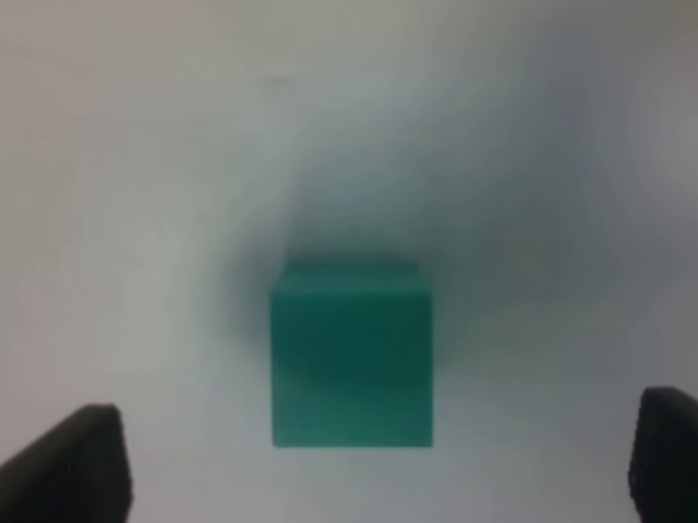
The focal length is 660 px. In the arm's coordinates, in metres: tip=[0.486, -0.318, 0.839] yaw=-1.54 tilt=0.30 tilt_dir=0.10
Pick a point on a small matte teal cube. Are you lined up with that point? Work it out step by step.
Small matte teal cube: pixel (351, 361)
Going straight down, the gripper lands at: (360, 380)
Offset right in the picture ≈ -0.002 m
Offset up in the picture ≈ 0.004 m
Picture right, in the arm's axes = (cos(yaw), sin(yaw)) = (cos(-1.54), sin(-1.54)) = (0.031, -1.000)
Picture up, in the arm's axes = (-sin(yaw), cos(yaw)) = (1.000, 0.031)
Move = offset right * picture right + offset up * picture up = -0.002 * (0.031, -1.000) + 0.004 * (1.000, 0.031) = (0.004, 0.002) m
Goal = tip + move = (0.486, -0.318) + (0.004, 0.002) = (0.490, -0.316) m
Length of the move = sqrt(0.004^2 + 0.002^2) = 0.004 m
Lined up (within 0.02 m)? 0.004 < 0.02, so yes
